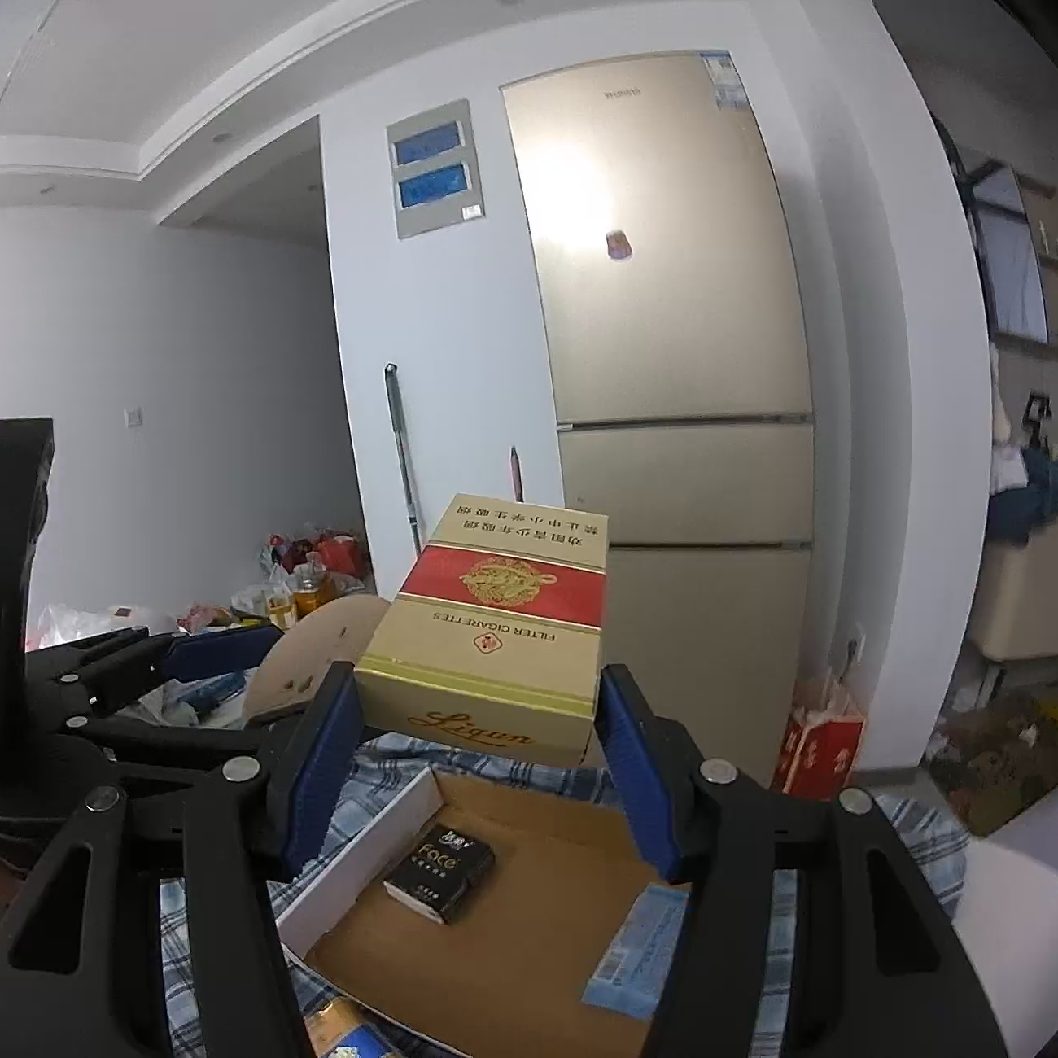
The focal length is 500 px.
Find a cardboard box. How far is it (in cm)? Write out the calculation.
Position in the image: (486, 648)
Opposite edges: (388, 612), (600, 643)
Size in pixels = √((600 - 388)² + (643 - 612)²) = 214 px
Actual size ≈ 5.4 cm
Distance = focal length × actual size / size in pixels = 500 × 5.4 / 214 = 12.6 cm
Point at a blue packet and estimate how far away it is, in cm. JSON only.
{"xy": [658, 916], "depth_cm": 21.4}
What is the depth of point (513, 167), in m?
1.285
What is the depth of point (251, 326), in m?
2.763
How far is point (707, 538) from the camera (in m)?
0.932
